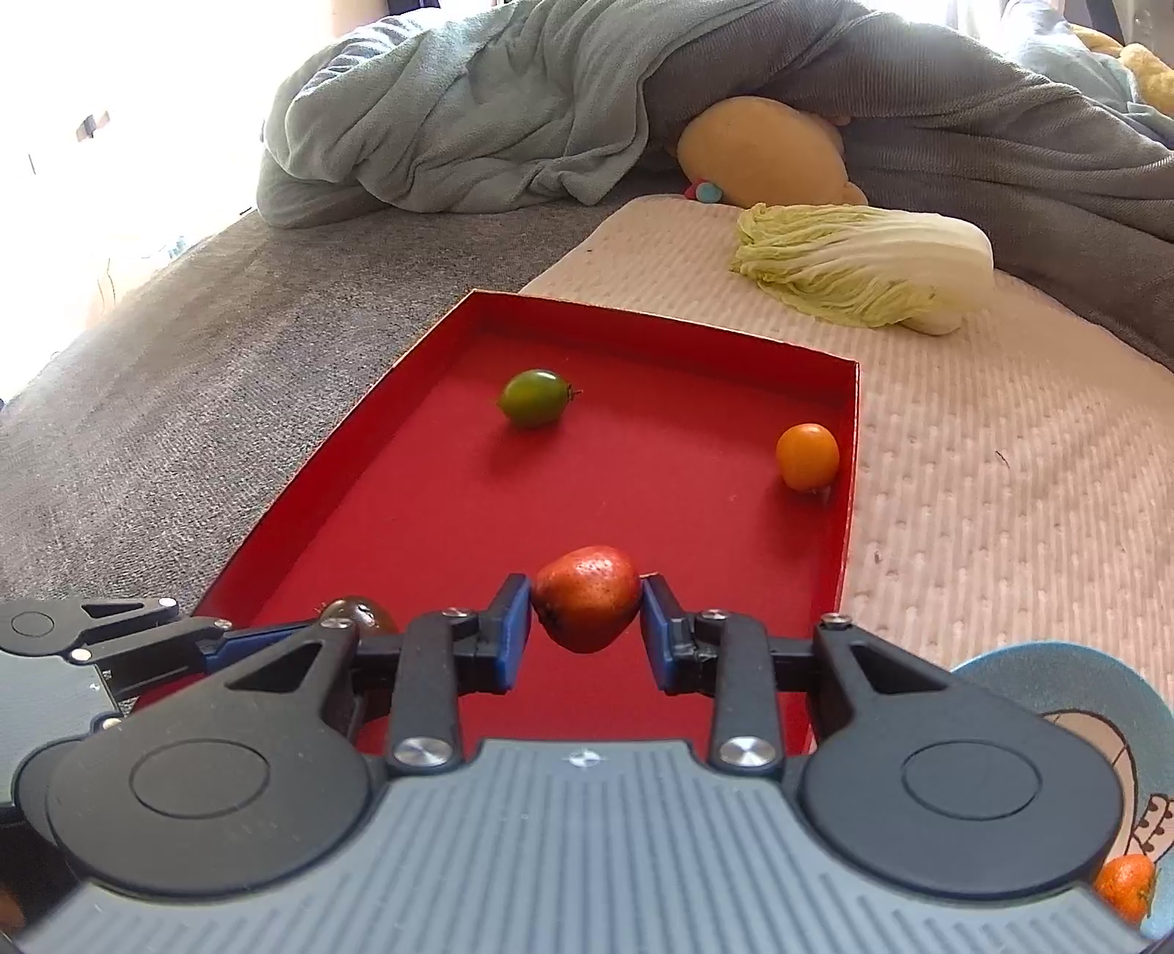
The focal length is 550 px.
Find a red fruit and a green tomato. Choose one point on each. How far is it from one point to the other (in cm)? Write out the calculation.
Red fruit: at (585, 597), depth ≈ 13.1 cm
Green tomato: at (536, 395), depth ≈ 28.1 cm
Offset in the image plane ≈ 7.1 cm
Depth offset = 28.1 − 13.1 = 15.0 cm
Straight-line distance = √(offset in the image plane² + depth offset²) = √(7.1² + 15.0²) = 16.6 cm
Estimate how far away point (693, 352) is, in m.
0.305
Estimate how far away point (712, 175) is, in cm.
47.9
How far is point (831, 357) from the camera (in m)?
0.270
